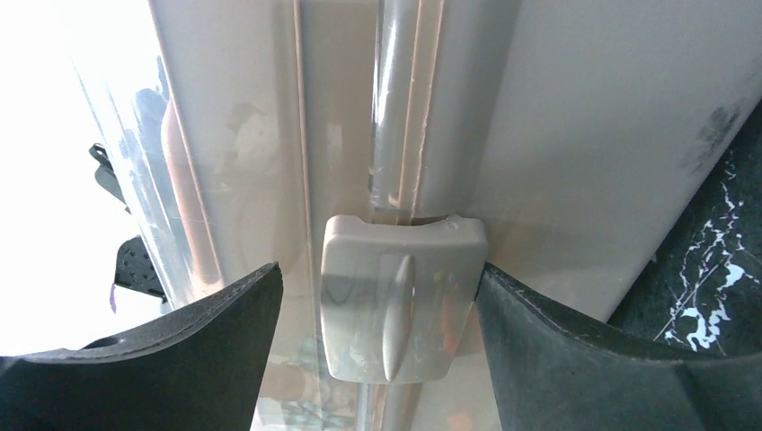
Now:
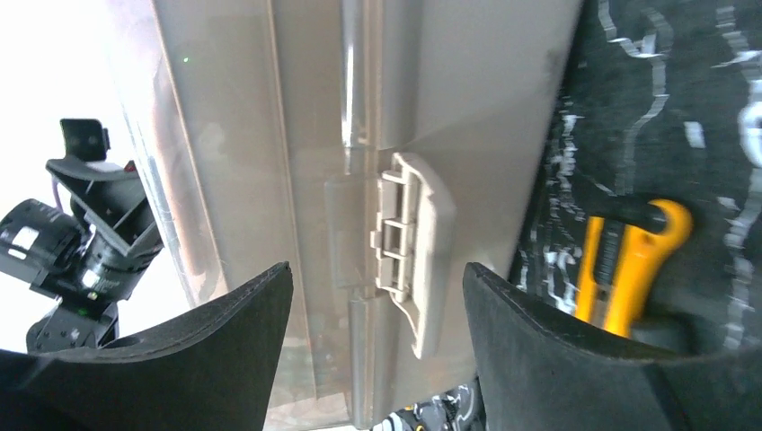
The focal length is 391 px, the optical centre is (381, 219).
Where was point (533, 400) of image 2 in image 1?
on the gripper
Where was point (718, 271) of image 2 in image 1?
out of view
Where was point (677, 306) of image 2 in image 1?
out of view
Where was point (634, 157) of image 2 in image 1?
out of view
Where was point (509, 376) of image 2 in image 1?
on the gripper
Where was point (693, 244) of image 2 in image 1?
out of view
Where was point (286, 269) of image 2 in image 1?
on the gripper
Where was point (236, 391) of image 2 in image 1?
on the gripper
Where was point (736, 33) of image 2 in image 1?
out of view
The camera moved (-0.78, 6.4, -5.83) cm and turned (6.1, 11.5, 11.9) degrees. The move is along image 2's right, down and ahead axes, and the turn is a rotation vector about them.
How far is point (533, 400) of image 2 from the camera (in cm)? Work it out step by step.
Same point in image 1: it moves with the camera, so can't triangulate
Depth ≈ 8.1 cm
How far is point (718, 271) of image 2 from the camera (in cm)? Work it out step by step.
Same point in image 1: out of view, so can't triangulate
Depth ≈ 14.4 cm
